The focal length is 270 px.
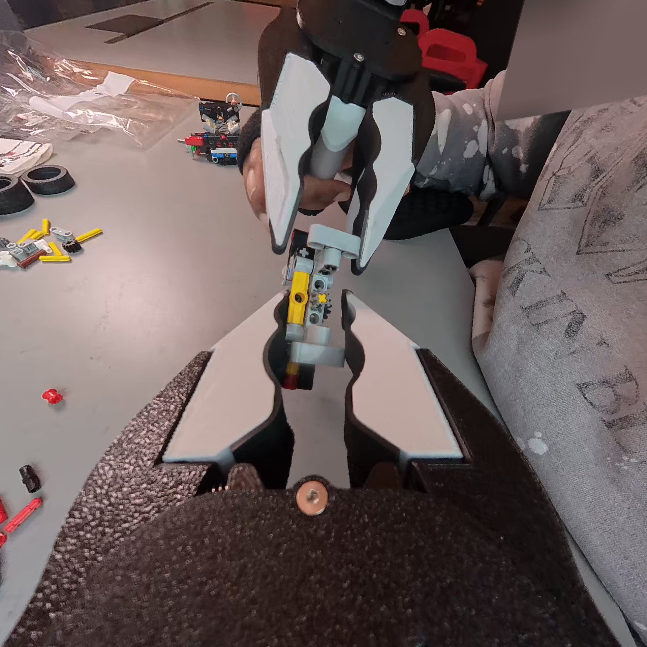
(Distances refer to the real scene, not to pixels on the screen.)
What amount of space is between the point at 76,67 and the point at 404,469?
764 mm

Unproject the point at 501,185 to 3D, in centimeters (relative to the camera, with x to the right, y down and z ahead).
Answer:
(22.1, -17.1, 33.6)

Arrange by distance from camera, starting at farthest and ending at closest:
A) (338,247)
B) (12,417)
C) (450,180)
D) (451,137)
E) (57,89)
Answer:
(57,89) → (450,180) → (451,137) → (12,417) → (338,247)

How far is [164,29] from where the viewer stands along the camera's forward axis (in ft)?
2.336

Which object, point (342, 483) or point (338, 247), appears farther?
point (342, 483)

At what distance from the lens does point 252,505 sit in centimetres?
5.0

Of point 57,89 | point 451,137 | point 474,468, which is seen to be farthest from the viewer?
point 57,89

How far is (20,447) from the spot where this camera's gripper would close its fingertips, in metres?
0.204

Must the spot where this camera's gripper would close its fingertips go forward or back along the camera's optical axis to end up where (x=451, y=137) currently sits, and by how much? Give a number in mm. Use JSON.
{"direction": "forward", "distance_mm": 150}

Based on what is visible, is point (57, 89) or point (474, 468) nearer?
point (474, 468)

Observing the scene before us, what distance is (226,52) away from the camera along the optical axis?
63.7 centimetres

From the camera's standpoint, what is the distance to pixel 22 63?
398 millimetres

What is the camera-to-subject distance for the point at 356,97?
0.156 metres

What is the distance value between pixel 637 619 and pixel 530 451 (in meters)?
0.082

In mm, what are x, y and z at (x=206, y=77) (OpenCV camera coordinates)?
(-218, -460, 507)

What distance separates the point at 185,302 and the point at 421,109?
0.222 m

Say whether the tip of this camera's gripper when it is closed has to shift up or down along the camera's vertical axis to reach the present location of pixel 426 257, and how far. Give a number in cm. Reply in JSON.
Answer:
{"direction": "up", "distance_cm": 6.1}

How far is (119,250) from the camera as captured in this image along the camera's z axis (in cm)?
27.0

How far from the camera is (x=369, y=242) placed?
0.124 meters

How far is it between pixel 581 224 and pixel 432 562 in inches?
9.33

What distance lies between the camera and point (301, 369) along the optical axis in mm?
119

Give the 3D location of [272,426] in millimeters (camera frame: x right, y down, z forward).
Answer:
(-13, 26, 70)

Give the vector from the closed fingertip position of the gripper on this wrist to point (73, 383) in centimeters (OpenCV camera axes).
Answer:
(-17.5, 5.6, 3.7)

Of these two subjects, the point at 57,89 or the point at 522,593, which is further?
the point at 57,89

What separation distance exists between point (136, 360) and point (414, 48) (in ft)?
0.892

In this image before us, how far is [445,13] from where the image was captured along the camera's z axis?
3341 millimetres

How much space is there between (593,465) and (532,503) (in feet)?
0.543
